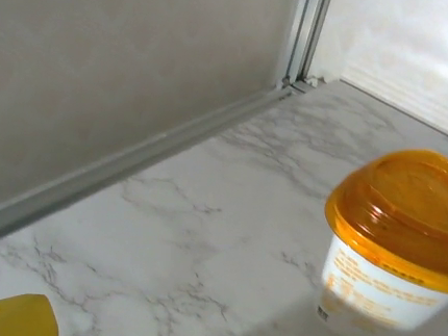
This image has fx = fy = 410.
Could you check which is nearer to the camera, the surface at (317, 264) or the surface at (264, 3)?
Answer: surface at (317, 264)
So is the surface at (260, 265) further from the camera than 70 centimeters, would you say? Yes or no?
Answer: No.
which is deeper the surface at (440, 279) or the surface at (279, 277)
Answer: surface at (279, 277)
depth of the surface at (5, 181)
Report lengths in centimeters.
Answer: 35.1
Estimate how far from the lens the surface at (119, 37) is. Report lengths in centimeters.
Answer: 37.1
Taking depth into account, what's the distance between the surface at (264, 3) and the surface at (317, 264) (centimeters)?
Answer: 33.9
